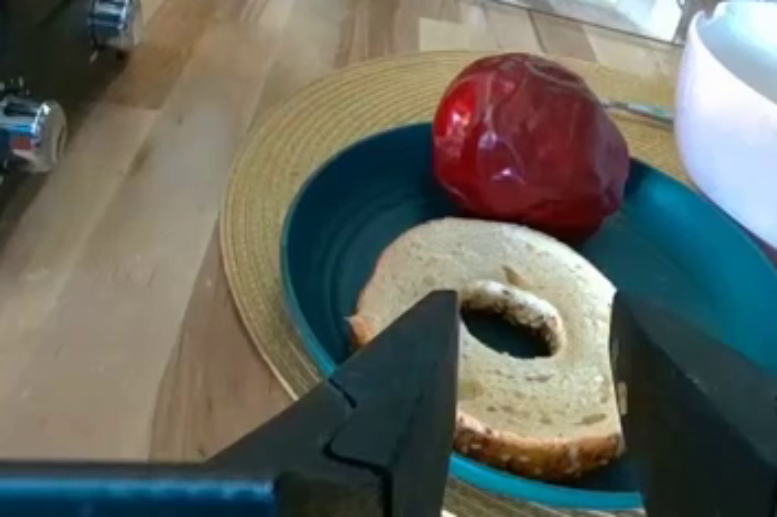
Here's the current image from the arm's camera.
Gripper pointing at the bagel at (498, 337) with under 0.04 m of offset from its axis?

no

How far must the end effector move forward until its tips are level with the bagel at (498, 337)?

Roughly 13.0 cm ahead of the tips.

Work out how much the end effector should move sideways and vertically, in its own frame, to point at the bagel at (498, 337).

Move the gripper 0.4 cm to the left and 8.0 cm down.

